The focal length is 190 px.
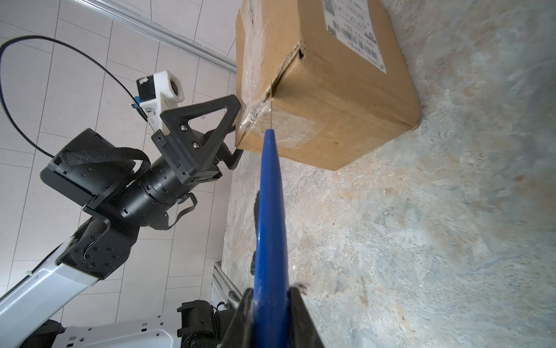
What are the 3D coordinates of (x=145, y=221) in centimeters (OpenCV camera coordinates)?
(-16.7, 4.3, 26.9)

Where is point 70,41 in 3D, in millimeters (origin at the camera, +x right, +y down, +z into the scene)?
(-582, -407, 579)

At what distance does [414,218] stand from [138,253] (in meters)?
0.75

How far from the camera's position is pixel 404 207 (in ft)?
0.67

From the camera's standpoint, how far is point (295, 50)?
131mm

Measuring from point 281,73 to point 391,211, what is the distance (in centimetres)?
18.0

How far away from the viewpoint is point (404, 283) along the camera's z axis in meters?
0.20

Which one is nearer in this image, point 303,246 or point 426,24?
point 426,24

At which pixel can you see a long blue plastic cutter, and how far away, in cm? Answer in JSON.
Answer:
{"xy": [271, 195], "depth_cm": 9.2}

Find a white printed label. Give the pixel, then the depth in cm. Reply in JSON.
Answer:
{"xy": [355, 30], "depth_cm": 18.1}

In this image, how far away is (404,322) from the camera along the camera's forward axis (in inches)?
7.56

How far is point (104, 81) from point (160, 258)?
22.20 inches

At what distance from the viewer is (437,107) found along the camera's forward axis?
0.19 meters

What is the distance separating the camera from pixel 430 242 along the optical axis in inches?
7.19

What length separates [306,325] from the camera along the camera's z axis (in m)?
0.07

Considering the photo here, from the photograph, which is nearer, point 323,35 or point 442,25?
point 323,35

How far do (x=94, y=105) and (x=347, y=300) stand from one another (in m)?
0.83

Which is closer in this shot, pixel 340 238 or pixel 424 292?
pixel 424 292

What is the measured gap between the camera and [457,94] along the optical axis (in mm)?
180
